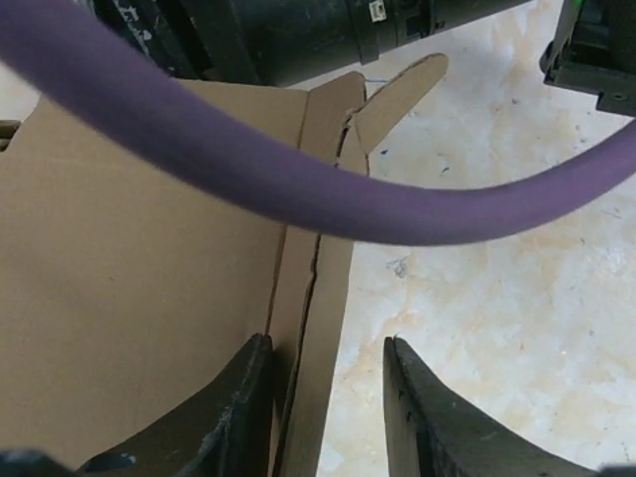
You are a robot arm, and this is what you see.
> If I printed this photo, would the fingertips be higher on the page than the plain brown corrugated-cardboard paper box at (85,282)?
no
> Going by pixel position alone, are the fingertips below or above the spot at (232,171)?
below
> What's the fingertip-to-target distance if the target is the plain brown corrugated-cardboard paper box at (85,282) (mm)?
80
